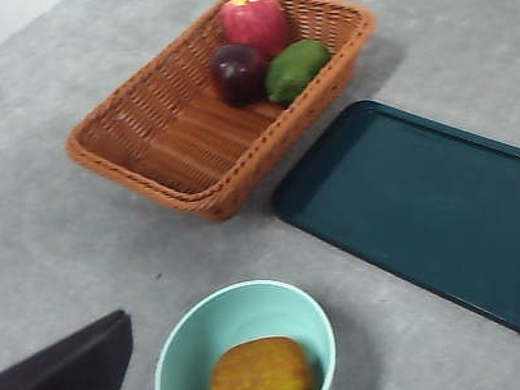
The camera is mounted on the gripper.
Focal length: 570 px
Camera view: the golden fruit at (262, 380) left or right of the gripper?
left

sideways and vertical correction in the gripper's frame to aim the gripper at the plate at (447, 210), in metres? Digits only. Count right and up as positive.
0.090, -0.123

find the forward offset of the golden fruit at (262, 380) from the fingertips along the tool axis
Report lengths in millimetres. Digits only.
205

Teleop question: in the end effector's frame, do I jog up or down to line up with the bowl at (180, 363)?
down

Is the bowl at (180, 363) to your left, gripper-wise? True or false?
True.

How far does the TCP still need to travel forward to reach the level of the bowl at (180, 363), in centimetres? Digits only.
22.8

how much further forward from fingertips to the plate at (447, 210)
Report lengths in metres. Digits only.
0.348

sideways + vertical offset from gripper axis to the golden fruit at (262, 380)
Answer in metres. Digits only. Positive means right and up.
-0.053, -0.184

